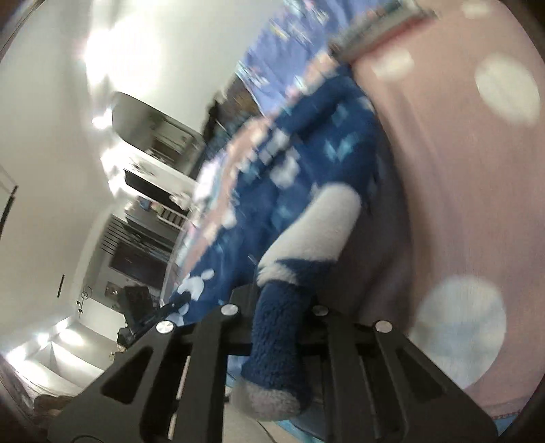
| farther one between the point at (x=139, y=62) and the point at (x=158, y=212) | The point at (x=158, y=212). |
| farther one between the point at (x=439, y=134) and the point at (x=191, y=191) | The point at (x=191, y=191). |
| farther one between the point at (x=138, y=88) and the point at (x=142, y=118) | The point at (x=142, y=118). |
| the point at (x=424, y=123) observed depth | 0.16m. |
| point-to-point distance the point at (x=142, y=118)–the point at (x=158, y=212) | 2.20m. |
